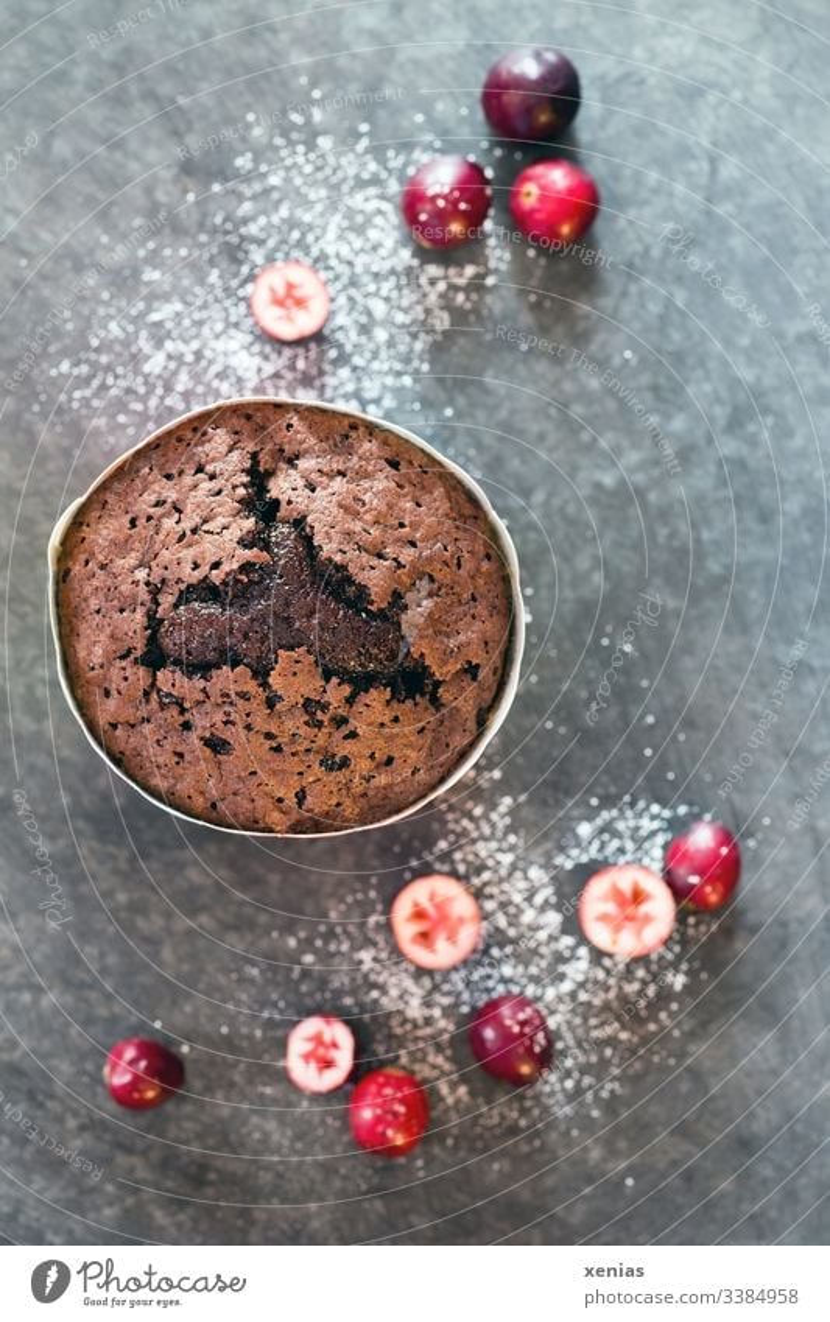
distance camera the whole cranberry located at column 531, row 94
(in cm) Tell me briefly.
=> Somewhere near 36.0 cm.
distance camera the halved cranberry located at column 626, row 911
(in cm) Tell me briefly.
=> It's roughly 36.4 cm from the lens.
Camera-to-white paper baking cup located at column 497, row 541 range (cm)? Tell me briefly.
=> Maybe 33.4 cm.
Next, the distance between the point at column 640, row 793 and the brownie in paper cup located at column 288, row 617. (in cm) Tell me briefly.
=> approx 8.9 cm
